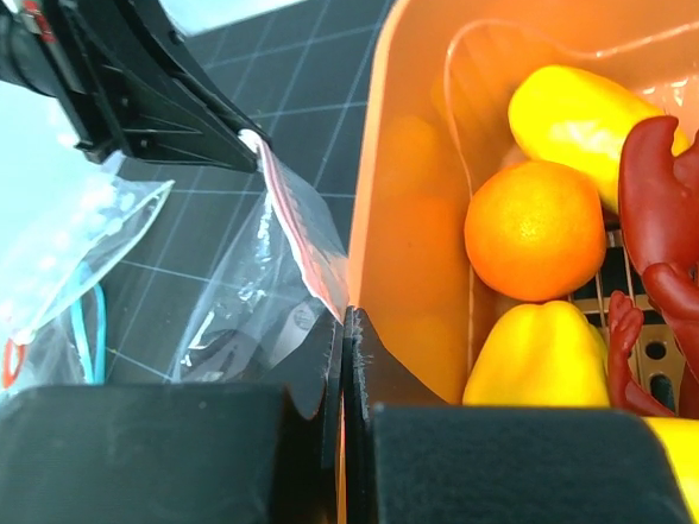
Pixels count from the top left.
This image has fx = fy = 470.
depth of the spot at 451,475
(in centimeters) Just the number.
3.3

Distance of the spot at 31,36 from the lens? (in centimeters) Just the number.
22.8

Is the spot at 673,14 less than 11 cm from the camera? Answer yes or no.
no

what is distance of the spot at 71,12 to the camera
(in centimeters) Just the number.
21.9

